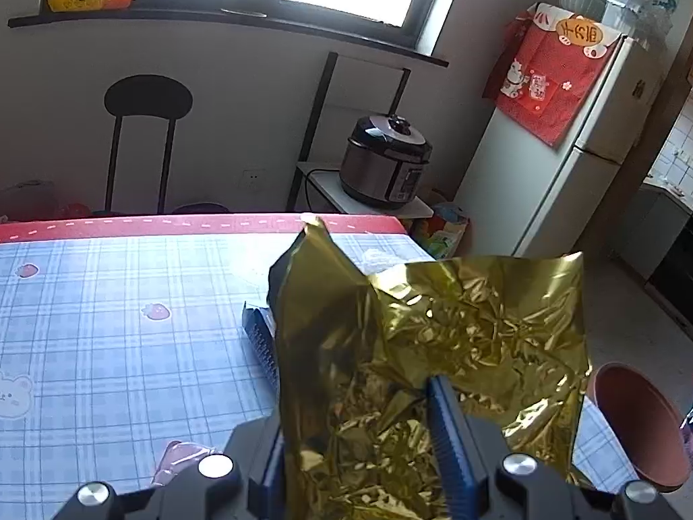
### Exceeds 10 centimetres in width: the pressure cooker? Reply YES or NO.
YES.

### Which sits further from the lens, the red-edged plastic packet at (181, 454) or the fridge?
The fridge.

